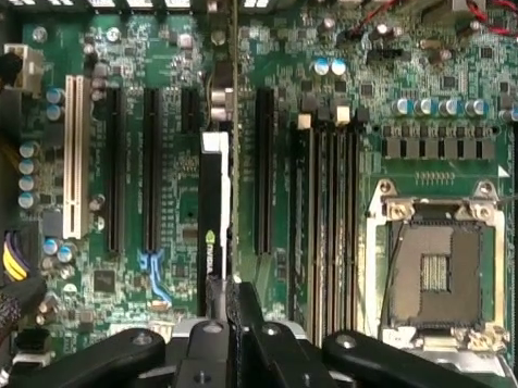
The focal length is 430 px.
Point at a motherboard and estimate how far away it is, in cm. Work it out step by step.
Position in the image: (375, 138)
Opposite edges: (21, 178), (514, 183)
Size in the image = √((514 - 21)² + (183 - 178)²) = 493 px
Actual size ≈ 27.0 cm
Depth = focal length · actual size / size in the image = 430 · 27.0 / 493 = 23.5 cm
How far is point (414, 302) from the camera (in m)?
0.232
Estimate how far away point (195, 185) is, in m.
0.237
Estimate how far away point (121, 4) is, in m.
0.229
